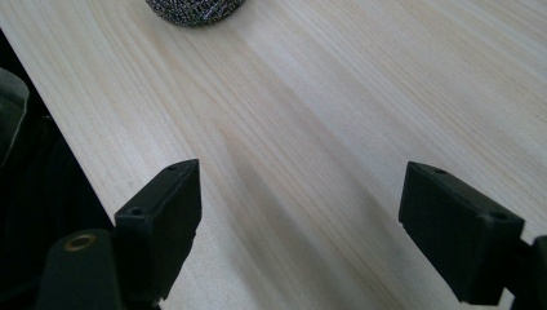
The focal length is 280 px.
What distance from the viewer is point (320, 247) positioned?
4.73 inches

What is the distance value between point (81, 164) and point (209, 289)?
3.57 inches

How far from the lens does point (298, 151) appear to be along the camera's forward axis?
0.13 metres

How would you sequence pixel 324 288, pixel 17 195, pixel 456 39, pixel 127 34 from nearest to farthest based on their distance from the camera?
pixel 324 288 → pixel 456 39 → pixel 127 34 → pixel 17 195

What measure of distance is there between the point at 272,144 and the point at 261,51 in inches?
2.04

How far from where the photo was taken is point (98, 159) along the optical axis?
142mm

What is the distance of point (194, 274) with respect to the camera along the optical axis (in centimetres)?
12.3

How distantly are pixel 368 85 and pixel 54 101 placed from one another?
0.17 metres

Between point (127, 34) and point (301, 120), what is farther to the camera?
point (127, 34)

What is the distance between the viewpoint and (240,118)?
139mm

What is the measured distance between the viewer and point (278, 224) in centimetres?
12.4

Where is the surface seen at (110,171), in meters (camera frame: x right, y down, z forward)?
(-0.082, 0.008, 0.140)

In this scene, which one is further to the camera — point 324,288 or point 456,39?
point 456,39

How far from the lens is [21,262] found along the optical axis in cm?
21.2

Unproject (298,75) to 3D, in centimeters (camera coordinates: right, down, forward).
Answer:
(1.3, -4.0, 14.2)

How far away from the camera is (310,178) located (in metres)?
0.13

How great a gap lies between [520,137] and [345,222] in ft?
0.28

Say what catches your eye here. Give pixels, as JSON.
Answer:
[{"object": "ball", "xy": [195, 12]}]
